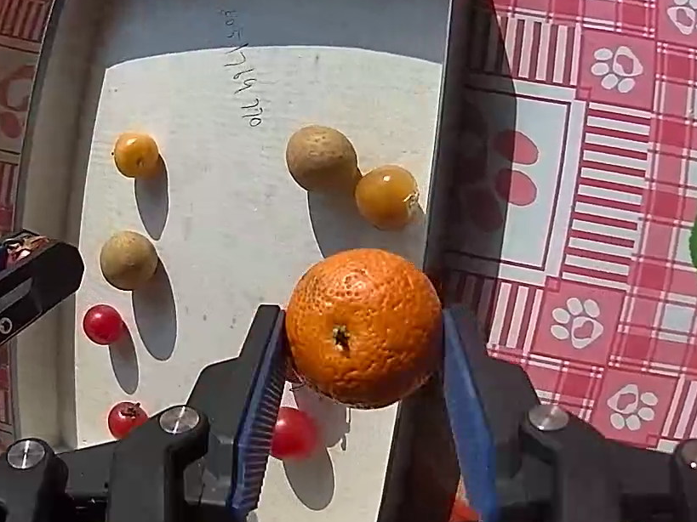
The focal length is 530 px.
direction to move the tray located at (x=219, y=32) to reach the orange located at (x=362, y=320), left or right: right
The depth of the orange located at (x=362, y=320) relative to the red cherry tomato located at (x=295, y=432), from the camera's perspective: closer.
Vertical direction of the orange located at (x=362, y=320) from the red cherry tomato located at (x=295, y=432) in the frame: up
The tray located at (x=219, y=32) reaches the red cherry tomato located at (x=295, y=432) after moving, by the camera's directions, 3.9 cm to the right, 16.5 cm down and 4.1 cm back.
